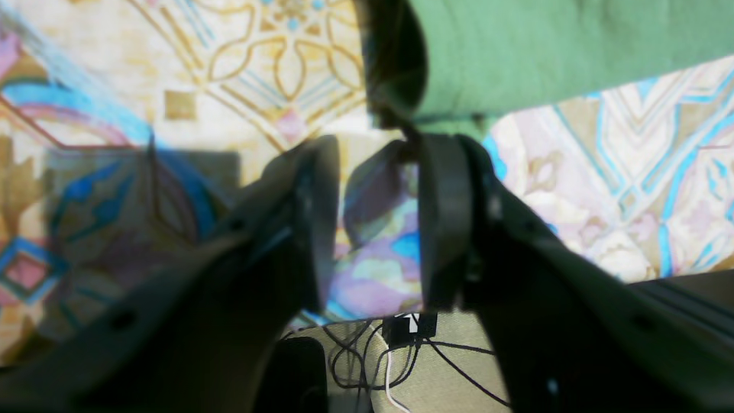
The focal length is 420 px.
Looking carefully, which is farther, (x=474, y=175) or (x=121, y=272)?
(x=121, y=272)

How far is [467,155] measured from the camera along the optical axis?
91 millimetres

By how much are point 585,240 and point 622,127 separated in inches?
1.67

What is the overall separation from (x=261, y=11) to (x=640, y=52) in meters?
0.119

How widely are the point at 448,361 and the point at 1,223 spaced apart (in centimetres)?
109.1

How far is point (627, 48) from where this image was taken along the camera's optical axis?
4.99 inches

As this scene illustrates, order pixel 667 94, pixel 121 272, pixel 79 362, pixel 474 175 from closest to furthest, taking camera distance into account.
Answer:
pixel 79 362
pixel 474 175
pixel 121 272
pixel 667 94

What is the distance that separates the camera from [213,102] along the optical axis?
0.105 m

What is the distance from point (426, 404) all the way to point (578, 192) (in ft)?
3.576

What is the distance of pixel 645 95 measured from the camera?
14.0 centimetres

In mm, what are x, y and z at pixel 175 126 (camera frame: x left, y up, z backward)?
(47, 20, -104)

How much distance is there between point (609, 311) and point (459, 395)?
1176mm

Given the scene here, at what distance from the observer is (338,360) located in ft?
3.267

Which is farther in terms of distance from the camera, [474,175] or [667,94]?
[667,94]

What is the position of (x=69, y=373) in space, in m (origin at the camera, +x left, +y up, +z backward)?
(0.037, -0.021, -0.054)

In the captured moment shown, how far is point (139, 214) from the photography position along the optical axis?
0.352 ft

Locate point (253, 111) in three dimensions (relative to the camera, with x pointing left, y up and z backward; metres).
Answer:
(0.029, 0.025, -0.108)

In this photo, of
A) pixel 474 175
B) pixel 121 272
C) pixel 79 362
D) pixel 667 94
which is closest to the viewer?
pixel 79 362

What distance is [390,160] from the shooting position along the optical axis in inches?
4.73

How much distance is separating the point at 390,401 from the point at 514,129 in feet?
3.512

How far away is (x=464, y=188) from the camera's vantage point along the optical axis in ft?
0.280

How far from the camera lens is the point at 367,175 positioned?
0.120 metres

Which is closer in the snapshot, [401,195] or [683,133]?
[401,195]
